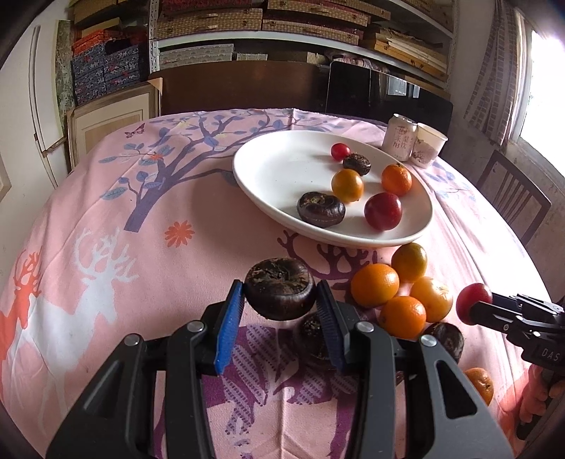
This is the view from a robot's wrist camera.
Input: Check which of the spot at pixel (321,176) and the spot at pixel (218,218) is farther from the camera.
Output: spot at pixel (321,176)
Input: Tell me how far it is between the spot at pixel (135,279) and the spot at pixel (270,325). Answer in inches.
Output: 4.8
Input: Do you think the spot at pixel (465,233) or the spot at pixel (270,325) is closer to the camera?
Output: spot at pixel (270,325)
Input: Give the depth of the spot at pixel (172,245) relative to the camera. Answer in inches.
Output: 7.4
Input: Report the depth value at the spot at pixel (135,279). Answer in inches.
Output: 6.2
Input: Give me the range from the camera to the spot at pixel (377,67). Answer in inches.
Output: 39.0
